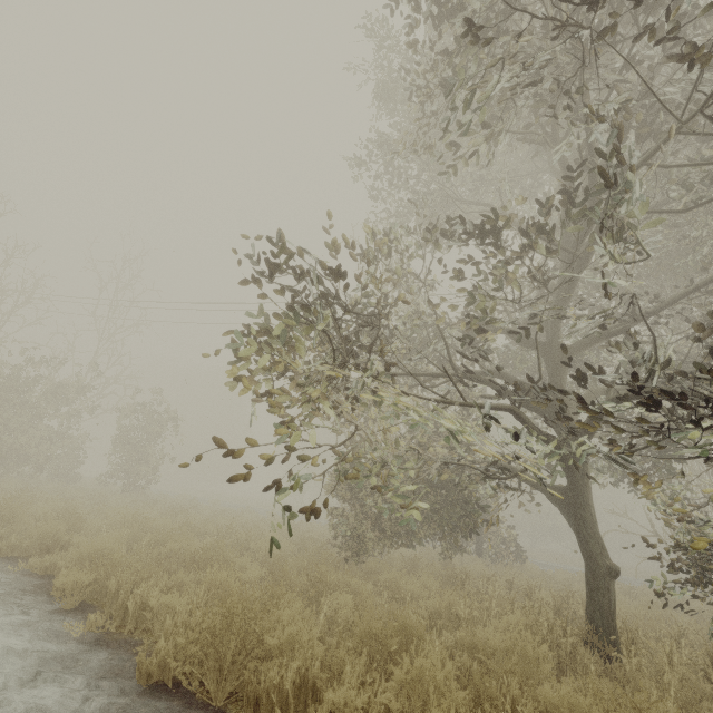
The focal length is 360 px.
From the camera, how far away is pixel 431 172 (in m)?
10.9

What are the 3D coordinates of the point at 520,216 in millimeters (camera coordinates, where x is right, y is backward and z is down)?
(5809, -12602, -4942)

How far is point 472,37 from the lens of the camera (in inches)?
116

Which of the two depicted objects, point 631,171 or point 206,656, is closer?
point 631,171

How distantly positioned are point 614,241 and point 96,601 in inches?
306

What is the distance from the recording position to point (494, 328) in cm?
817

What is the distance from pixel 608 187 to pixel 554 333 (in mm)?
4822

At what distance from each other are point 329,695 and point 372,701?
18.9 inches

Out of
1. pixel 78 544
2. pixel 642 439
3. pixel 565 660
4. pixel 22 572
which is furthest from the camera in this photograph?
pixel 642 439

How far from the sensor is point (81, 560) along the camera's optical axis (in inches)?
229

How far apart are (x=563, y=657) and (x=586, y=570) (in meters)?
1.34

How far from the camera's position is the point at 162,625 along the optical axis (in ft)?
13.8

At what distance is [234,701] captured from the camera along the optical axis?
127 inches

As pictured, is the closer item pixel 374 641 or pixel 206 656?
pixel 206 656

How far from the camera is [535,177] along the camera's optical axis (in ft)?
33.8

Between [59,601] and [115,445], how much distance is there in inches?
593

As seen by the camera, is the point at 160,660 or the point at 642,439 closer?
the point at 160,660

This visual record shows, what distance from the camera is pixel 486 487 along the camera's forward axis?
31.9 ft

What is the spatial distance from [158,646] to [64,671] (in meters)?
0.84

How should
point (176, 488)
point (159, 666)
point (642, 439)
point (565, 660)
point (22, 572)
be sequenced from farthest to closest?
1. point (176, 488)
2. point (642, 439)
3. point (22, 572)
4. point (565, 660)
5. point (159, 666)

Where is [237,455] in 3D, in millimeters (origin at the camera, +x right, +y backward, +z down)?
(-1141, -3430, 949)
